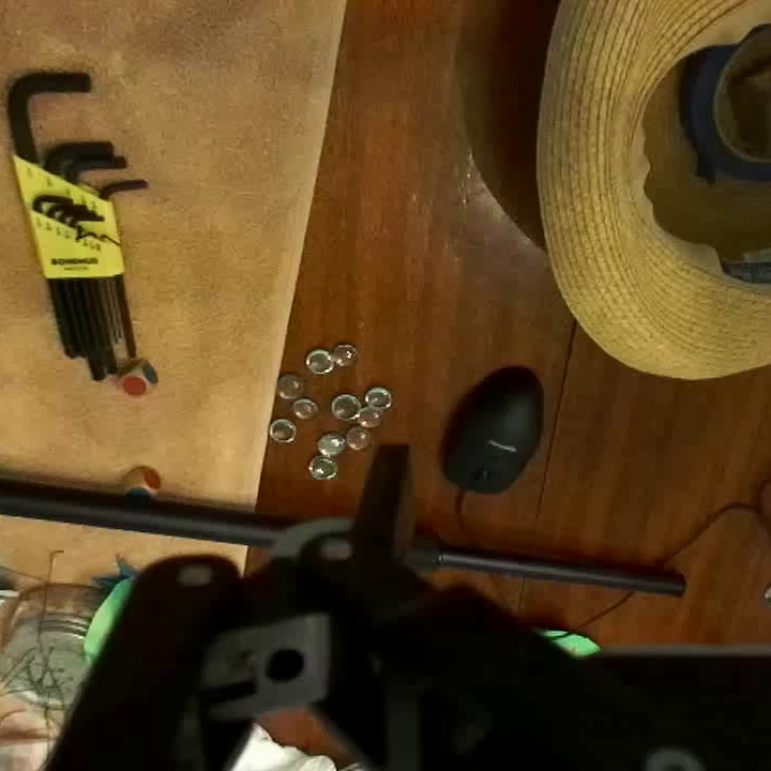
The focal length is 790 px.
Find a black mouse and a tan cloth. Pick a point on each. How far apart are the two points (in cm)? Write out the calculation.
Black mouse: pixel (493, 437), depth ≈ 57.4 cm
Tan cloth: pixel (212, 71), depth ≈ 46.4 cm
Gap across the image ≈ 28.0 cm
Depth gap = 57.4 − 46.4 = 11.0 cm
Straight-line distance = √(gap across the image² + depth gap²) = √(28.0² + 11.0²) = 30.1 cm
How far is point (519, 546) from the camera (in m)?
0.665
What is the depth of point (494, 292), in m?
0.551
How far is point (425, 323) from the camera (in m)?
0.557
